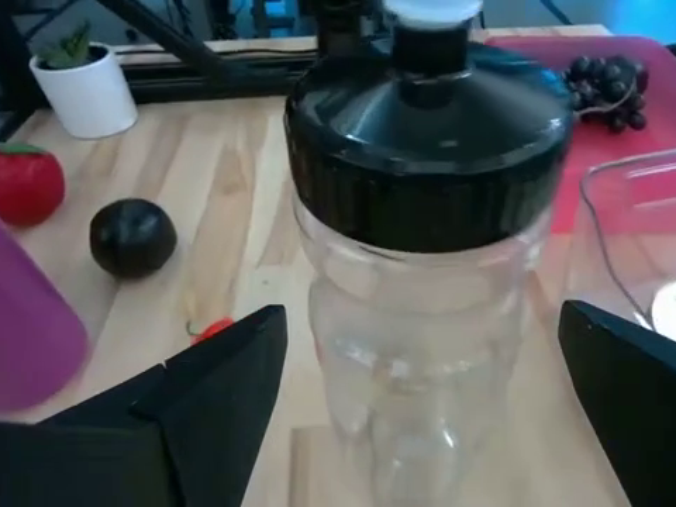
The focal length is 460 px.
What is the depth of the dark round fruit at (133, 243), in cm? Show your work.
True size ≈ 5.7 cm
Opposite edges: (133, 199), (133, 278)
Apparent size = 278 − 199 = 79 px
Depth = focal length × true size / apparent size = 460 × 5.7 / 79 = 33.2 cm
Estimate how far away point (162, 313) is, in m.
0.32
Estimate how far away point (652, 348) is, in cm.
7.9
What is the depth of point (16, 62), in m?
0.48
